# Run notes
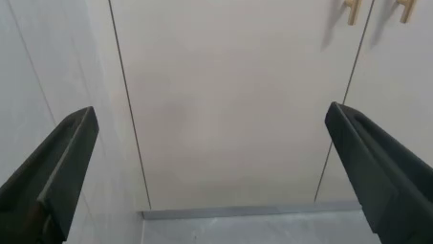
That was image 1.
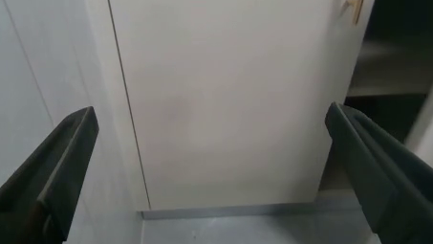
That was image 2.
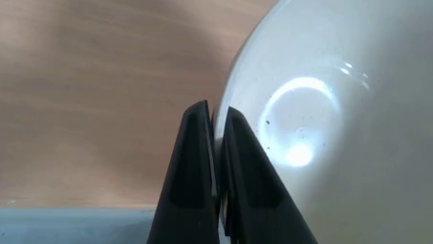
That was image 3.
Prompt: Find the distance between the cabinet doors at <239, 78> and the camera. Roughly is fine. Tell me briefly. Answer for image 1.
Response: Maybe 549 millimetres.

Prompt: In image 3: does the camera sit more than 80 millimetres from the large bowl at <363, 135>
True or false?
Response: True

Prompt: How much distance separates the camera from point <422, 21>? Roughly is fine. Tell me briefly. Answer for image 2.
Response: Somewhere near 530 millimetres.

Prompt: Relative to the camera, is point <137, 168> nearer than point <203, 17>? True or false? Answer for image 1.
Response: False

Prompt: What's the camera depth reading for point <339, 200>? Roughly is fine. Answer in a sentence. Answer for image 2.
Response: I'd estimate 851 millimetres.

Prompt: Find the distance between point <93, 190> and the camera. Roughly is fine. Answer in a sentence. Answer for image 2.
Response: Point <93, 190> sits about 422 millimetres away.

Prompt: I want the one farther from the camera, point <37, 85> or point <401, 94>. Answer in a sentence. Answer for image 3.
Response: That would be point <37, 85>.

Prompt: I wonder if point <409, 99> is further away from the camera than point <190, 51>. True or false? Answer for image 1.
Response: True

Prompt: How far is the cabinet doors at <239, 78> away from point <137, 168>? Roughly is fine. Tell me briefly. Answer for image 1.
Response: About 290 millimetres apart.

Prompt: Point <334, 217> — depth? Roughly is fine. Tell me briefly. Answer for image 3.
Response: Estimated at 172 millimetres.

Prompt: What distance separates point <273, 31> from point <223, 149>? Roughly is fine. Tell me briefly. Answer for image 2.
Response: Looks like 258 millimetres.

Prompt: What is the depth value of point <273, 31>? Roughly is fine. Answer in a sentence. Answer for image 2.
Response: The depth is 503 millimetres.

